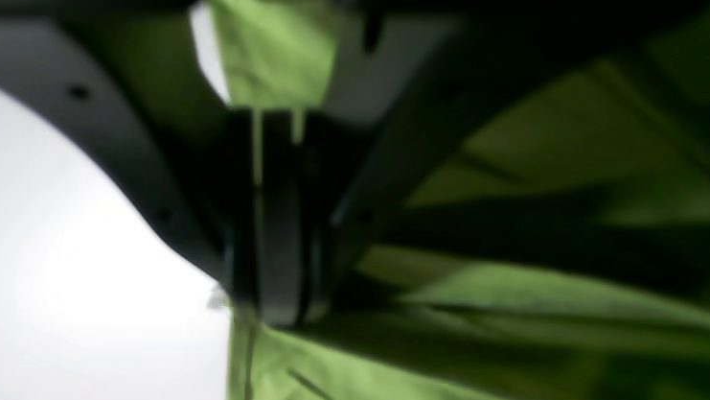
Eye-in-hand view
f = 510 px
The spot at pixel (x=51, y=167) lies at roughly 21 centimeters from the camera.
The depth of the spot at pixel (x=79, y=321) exceeds that of the spot at pixel (x=624, y=160) by 6 centimeters.
Of the spot at pixel (x=5, y=279) and the spot at pixel (x=271, y=50), the more distant from the viewpoint is the spot at pixel (x=5, y=279).
